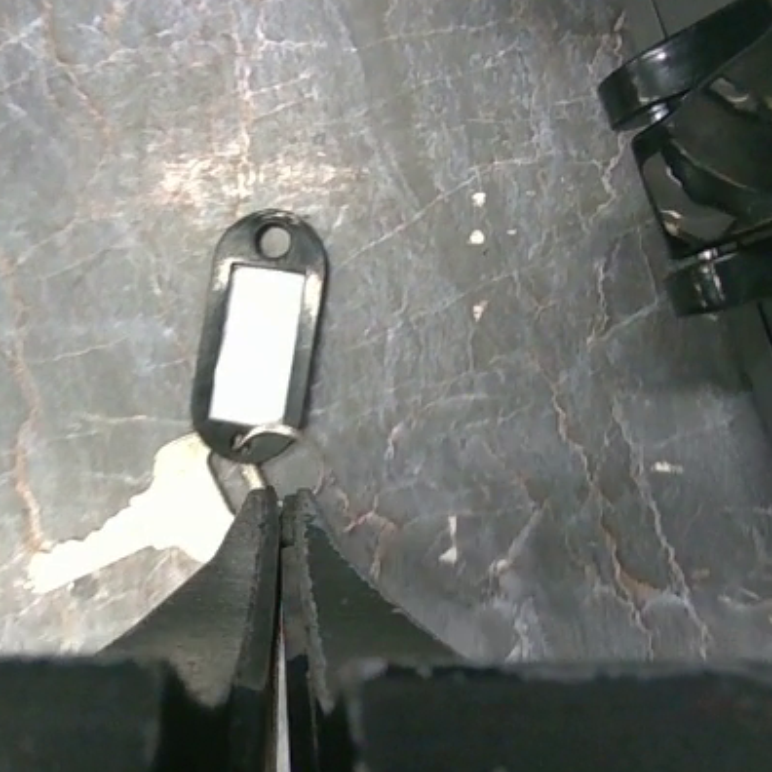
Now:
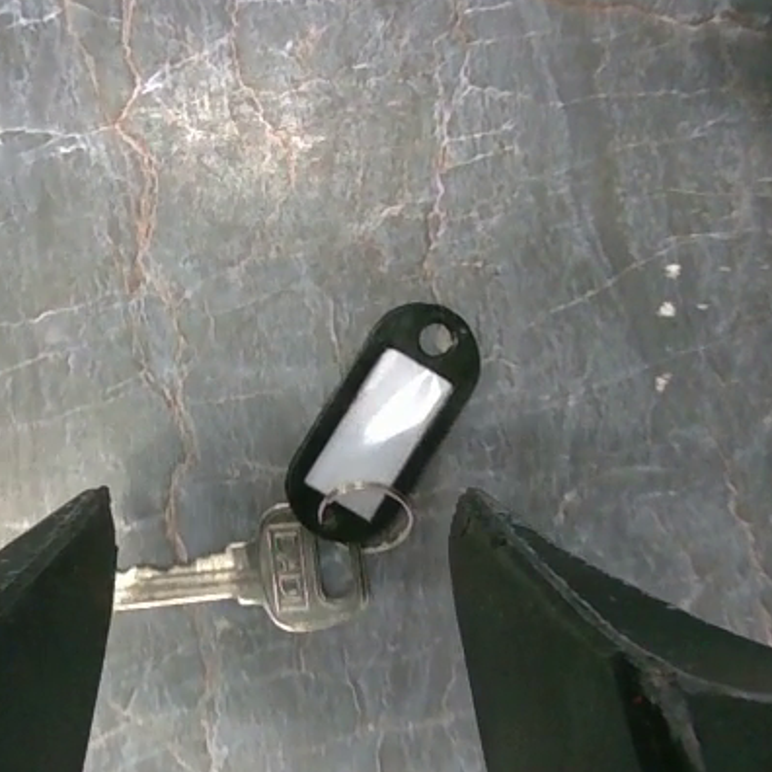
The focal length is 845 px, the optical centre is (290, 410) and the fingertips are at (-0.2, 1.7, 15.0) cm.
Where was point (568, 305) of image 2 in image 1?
[378, 241]
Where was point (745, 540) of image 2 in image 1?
[580, 464]
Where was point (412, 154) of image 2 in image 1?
[218, 110]
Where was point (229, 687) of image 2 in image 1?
[84, 637]
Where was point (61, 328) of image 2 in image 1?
out of view
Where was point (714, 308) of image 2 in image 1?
[524, 233]
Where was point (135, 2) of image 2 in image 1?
out of view
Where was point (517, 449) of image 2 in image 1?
[342, 385]
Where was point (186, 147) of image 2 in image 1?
[10, 123]
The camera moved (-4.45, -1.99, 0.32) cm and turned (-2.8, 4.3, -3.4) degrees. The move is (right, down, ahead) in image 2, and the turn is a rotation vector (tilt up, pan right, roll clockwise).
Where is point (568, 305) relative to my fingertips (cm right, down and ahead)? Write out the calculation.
Same point in image 1: (378, 241)
Lens distortion: small
With the camera's turn undone = (378, 241) rotated by (2.8, -4.3, 3.4) degrees = (326, 202)
Shift in x = 326 − 568 = -242 px
Pixels from centre = 326 − 290 = 36 px
Depth = (focal length × move right − pixels from centre × move ahead) / shift = (845 × (-4.45) − 36 × 0.32) / (-242) = (-3760.25 − 11.52) / (-242) = -3771.77 / (-242) = 15.6 cm
Right of the camera = (x − centre x) × depth / focal length = (568 − 290) × 15.6 / 845 = 5.1 cm
Down from the camera = (y − centre y) × depth / focal length = (305 − 410) × 15.6 / 845 = -1.9 cm
From the fingertips = (right, down, depth) − fingertips = (5.1, -1.9, 15.6) − (-0.2, 1.7, 15.0) = (5.3, -3.6, 0.6) cm
Is that point where the fingertips would close? no
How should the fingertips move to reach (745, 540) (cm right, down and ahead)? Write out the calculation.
Same point in image 1: (580, 464)
Lens distortion: small
With the camera's turn undone = (580, 464) rotated by (2.8, -4.3, 3.4) degrees = (508, 437)
Shift in x = 508 − 745 = -237 px
Pixels from centre = 508 − 290 = 218 px
Depth = (focal length × move right − pixels from centre × move ahead) / shift = (845 × (-4.45) − 218 × 0.32) / (-237) = (-3760.25 − 69.76) / (-237) = -3830.01 / (-237) = 16.2 cm
Right of the camera = (x − centre x) × depth / focal length = (745 − 290) × 16.2 / 845 = 8.7 cm
Down from the camera = (y − centre y) × depth / focal length = (540 − 410) × 16.2 / 845 = 2.5 cm
From the fingertips = (right, down, depth) − fingertips = (8.7, 2.5, 16.2) − (-0.2, 1.7, 15.0) = (8.9, 0.8, 1.2) cm
Is that point where the fingertips would close? no
